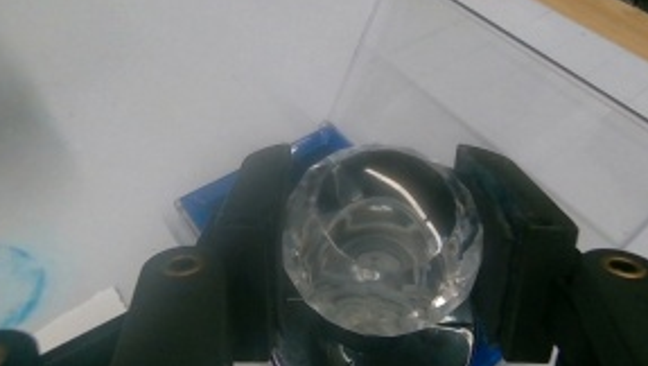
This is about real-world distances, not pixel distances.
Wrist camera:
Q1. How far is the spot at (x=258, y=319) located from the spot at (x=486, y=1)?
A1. 35.0 centimetres

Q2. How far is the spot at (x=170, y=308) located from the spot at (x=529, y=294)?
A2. 5.5 centimetres

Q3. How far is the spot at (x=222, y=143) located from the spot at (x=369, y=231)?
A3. 18.7 centimetres

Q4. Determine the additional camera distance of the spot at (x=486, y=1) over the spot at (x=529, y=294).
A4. 28.4 centimetres

